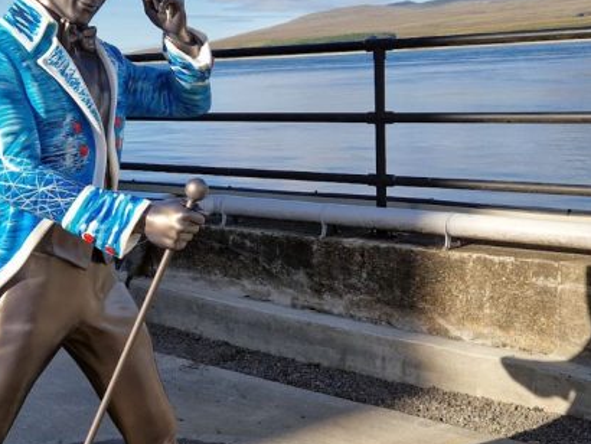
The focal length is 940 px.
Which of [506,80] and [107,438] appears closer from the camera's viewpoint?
[107,438]

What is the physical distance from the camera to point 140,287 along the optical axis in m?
5.19

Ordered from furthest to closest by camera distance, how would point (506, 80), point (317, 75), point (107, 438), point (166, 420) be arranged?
point (317, 75)
point (506, 80)
point (107, 438)
point (166, 420)

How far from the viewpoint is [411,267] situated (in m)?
4.27

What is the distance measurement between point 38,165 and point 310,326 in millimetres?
2557

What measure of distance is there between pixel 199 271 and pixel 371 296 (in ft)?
3.64

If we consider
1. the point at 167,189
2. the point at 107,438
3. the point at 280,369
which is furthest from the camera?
the point at 167,189

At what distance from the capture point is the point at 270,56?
4.54m

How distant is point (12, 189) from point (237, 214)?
2909 mm

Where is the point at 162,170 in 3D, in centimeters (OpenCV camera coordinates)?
(-79, -30, 551)

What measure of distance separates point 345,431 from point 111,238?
195 centimetres

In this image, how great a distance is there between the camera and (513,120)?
417 centimetres

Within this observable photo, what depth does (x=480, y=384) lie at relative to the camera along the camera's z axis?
400 centimetres

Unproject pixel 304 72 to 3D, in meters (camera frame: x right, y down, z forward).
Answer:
(0.39, -7.03, 44.44)

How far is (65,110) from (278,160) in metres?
9.90

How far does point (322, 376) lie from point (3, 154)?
2544 millimetres

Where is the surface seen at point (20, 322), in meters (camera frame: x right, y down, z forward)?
(-0.63, 0.23, 2.11)

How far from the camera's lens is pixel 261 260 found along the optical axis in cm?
481

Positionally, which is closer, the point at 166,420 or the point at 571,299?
the point at 166,420

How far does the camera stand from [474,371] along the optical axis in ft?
13.1

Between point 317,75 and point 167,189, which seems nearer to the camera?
point 167,189

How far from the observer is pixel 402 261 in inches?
169

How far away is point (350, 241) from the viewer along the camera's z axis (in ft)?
14.6
